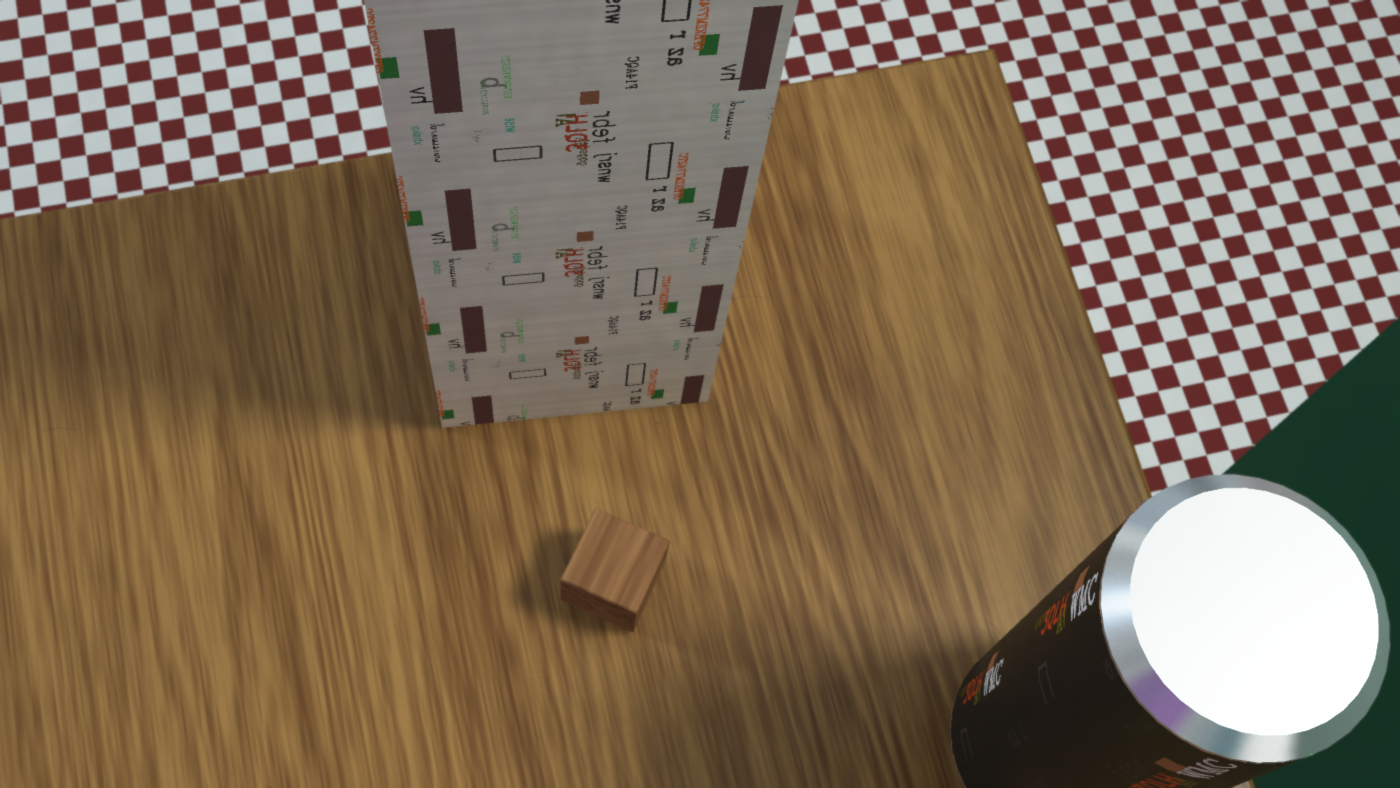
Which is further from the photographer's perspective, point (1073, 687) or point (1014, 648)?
point (1014, 648)

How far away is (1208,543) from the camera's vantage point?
11.98 inches

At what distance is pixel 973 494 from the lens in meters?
0.45

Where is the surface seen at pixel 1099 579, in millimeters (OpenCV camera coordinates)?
(72, 34, 306)

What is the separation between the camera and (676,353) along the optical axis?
416 millimetres

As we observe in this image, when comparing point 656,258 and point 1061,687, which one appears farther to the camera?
point 656,258

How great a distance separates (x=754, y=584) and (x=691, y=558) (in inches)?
0.69

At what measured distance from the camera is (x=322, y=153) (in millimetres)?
1474

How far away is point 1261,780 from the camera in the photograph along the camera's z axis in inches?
45.87

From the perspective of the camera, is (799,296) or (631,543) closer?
(631,543)

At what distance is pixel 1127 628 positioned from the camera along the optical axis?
0.30 metres

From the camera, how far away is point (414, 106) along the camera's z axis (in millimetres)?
295

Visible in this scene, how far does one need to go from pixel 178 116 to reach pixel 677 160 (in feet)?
4.11

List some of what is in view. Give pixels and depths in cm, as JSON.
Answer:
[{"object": "cube", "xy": [613, 569], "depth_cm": 41.1}]

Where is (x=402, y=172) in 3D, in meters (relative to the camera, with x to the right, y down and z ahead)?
(-0.056, -0.041, 0.315)

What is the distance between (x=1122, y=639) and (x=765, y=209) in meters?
0.21

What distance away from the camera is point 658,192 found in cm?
33.6

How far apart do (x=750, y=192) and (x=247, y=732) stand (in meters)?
0.18
